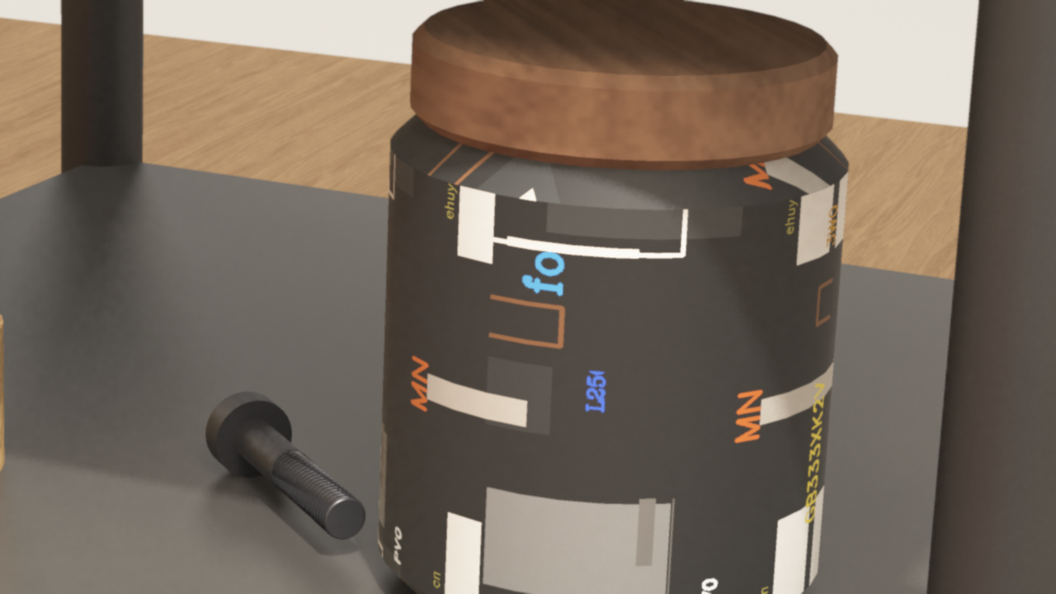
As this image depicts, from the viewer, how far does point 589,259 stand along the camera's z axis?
1.486 ft

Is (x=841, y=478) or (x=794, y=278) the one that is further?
(x=841, y=478)

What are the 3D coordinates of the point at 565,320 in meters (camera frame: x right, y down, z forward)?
(0.006, 0.004, 0.456)

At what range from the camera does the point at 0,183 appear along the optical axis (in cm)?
455.2

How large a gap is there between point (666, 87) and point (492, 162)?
0.102 feet

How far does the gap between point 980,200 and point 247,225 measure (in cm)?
35.6

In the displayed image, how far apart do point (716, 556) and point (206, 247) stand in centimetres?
25.9

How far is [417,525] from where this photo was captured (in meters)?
0.482

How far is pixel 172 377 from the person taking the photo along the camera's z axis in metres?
0.605

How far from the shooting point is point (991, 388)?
15.47 inches

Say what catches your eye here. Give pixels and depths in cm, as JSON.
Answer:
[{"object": "jar", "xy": [610, 301], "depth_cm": 45.4}]

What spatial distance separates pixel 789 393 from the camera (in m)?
0.472

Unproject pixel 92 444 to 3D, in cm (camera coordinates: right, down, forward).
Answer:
(-8.4, 2.8, 56.3)

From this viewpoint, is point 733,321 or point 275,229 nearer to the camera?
point 733,321

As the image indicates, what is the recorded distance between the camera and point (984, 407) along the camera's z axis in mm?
394

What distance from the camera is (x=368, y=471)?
21.87 inches

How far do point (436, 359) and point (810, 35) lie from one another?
8.3 cm
